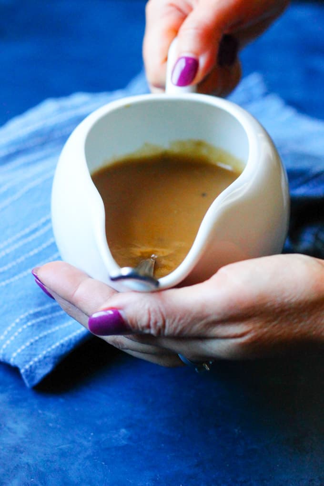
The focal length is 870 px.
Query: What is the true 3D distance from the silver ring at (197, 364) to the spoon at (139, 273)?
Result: ~11.5 cm
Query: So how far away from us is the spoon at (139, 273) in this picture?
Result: Roughly 34.8 cm from the viewpoint.
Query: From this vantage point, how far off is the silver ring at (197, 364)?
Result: That's 44.8 cm.
